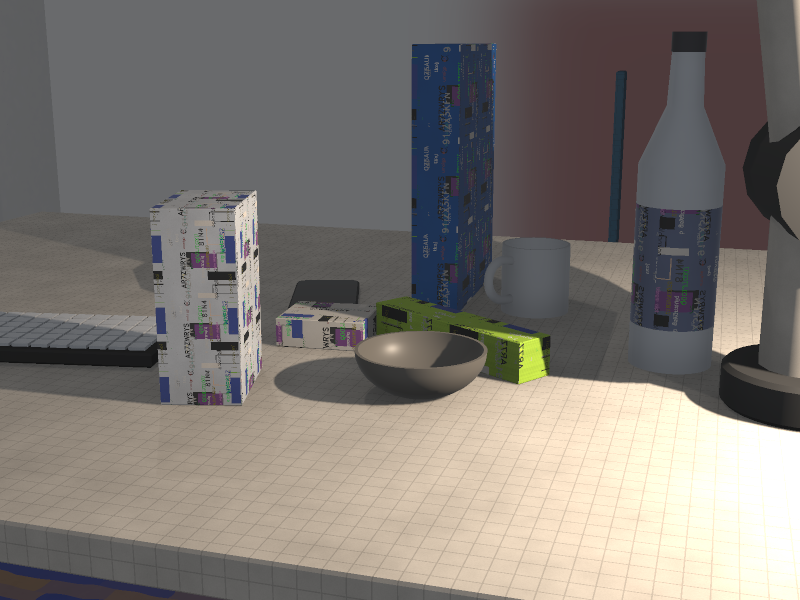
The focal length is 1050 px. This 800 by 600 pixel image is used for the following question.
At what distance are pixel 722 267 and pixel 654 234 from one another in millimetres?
507

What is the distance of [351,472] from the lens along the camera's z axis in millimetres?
739

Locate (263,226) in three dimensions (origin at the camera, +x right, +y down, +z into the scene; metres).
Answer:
(-0.221, -0.119, 1.708)

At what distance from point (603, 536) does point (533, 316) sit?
518 mm

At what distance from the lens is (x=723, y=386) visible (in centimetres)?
87.1

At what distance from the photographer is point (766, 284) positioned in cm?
85.1

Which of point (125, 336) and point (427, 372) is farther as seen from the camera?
point (125, 336)

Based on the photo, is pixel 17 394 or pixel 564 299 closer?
pixel 17 394

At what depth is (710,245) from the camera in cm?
93.3

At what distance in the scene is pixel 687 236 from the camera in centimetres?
92.4

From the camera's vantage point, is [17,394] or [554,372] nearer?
[17,394]

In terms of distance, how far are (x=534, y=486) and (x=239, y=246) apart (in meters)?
0.312

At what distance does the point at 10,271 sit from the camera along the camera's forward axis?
1.379m

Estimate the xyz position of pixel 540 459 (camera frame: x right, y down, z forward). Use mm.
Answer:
(102, 115, 762)

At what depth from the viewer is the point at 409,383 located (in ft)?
2.807

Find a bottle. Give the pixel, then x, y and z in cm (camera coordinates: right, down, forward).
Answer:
[678, 226], at (24.4, -6.4, 92.3)

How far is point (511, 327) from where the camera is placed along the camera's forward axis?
0.966 metres

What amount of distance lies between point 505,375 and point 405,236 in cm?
70.9
